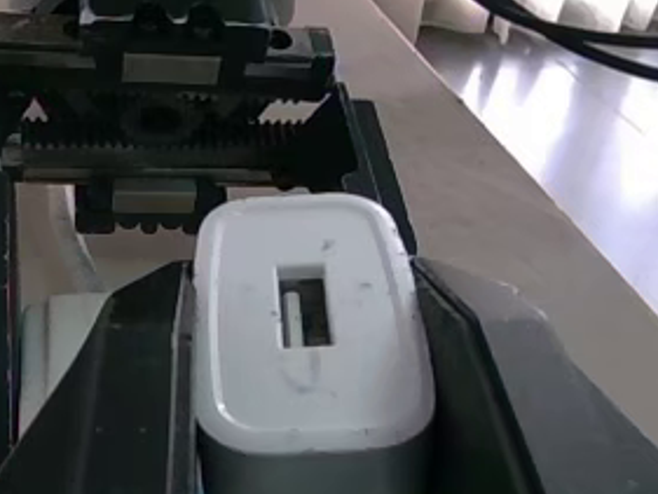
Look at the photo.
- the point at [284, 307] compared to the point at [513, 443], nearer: point at [513, 443]
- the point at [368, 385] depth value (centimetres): 8.6
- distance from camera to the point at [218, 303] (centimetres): 9.3
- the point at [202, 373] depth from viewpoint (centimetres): 8.6
